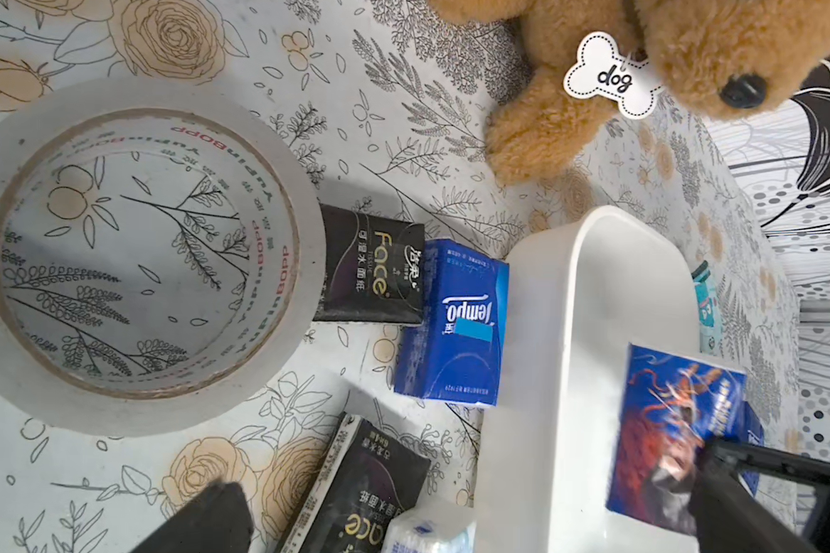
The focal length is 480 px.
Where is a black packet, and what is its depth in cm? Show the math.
Position in the image: (373, 283)
Edges: (368, 321), (373, 216)
Apparent span = √((373 − 368)² + (321 − 216)²) = 105 px
True span ≈ 4.4 cm
Distance = focal length × true span ÷ apparent span = 480 × 4.4 ÷ 105 = 20.1 cm
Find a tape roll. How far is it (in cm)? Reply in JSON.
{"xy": [131, 227], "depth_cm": 17.6}
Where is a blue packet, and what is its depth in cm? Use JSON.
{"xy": [681, 395], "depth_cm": 22.3}
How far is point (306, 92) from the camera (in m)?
0.229
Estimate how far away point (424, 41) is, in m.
0.286
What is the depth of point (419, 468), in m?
0.224
